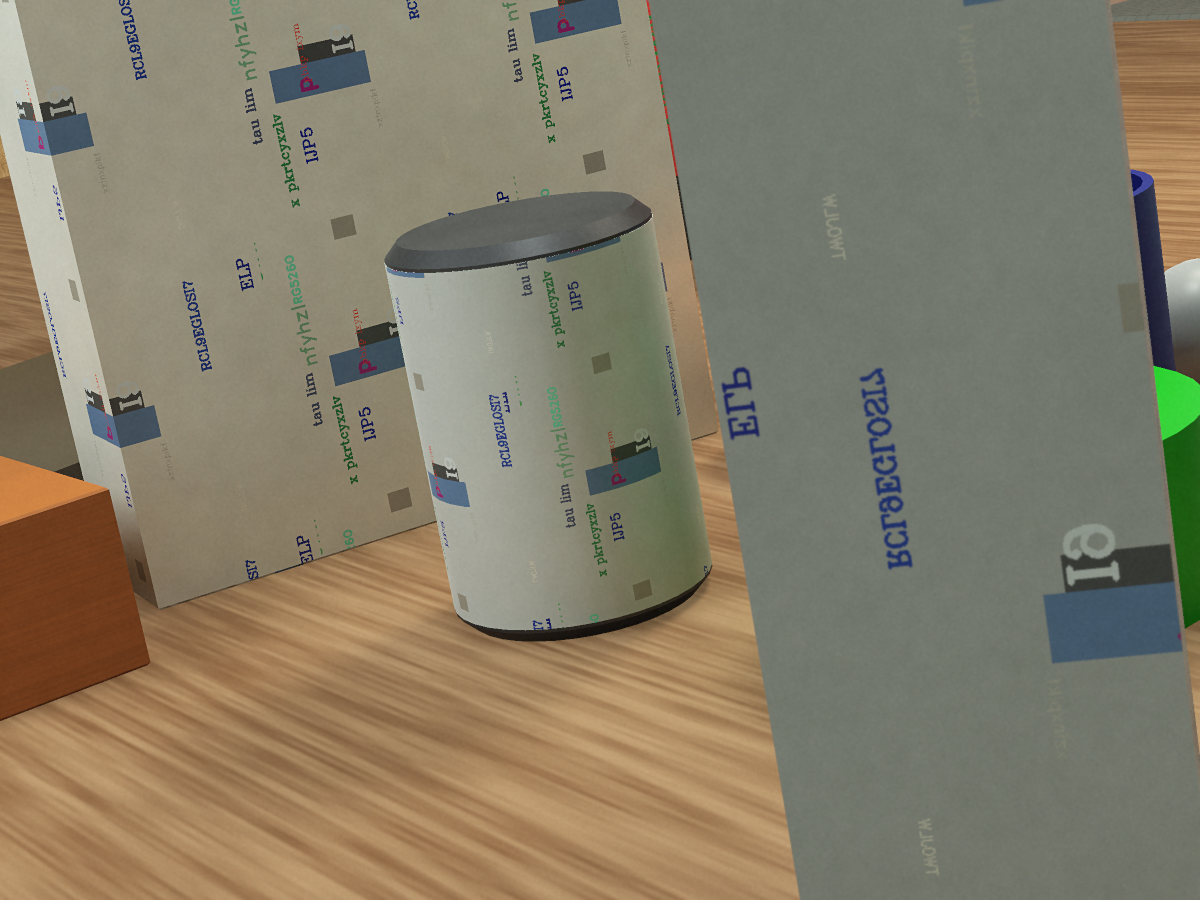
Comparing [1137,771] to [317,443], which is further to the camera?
[317,443]

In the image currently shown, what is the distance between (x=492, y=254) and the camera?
0.628m

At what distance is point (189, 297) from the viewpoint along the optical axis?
73.8cm

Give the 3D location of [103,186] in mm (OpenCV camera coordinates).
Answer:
(-147, -78, 720)

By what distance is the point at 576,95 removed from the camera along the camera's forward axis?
0.788 m

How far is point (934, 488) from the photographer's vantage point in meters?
0.307

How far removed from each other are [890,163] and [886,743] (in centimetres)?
7.7

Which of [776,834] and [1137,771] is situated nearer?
[1137,771]

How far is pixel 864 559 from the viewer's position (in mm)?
312

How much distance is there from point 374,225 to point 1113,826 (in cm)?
48.2

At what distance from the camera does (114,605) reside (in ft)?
2.268

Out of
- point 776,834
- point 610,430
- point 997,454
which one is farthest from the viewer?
point 610,430

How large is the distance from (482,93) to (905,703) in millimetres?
485

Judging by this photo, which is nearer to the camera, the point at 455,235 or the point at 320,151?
the point at 455,235

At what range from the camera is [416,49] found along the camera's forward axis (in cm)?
76.0

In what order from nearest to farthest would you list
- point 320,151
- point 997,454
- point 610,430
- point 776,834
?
point 997,454
point 776,834
point 610,430
point 320,151

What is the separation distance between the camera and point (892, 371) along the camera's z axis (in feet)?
0.997

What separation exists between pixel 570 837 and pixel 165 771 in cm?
13.2

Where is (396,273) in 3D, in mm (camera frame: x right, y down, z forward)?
(-54, -47, 647)

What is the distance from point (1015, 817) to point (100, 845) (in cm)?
31.4

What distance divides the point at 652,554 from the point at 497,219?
0.333 ft

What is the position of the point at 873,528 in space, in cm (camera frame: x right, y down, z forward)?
(3.5, 1.0, 31.0)

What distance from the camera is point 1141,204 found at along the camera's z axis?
0.679 m
